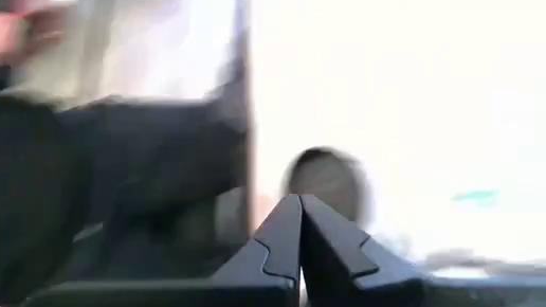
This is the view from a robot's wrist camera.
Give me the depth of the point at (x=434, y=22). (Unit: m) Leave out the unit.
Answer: 0.367
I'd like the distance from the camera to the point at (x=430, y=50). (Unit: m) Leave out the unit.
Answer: 0.358
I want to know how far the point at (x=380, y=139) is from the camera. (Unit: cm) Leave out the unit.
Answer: 34.8
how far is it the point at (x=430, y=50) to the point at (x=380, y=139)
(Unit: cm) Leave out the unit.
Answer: 11.0
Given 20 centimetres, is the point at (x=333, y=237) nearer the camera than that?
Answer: Yes
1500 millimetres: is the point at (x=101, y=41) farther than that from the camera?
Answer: Yes
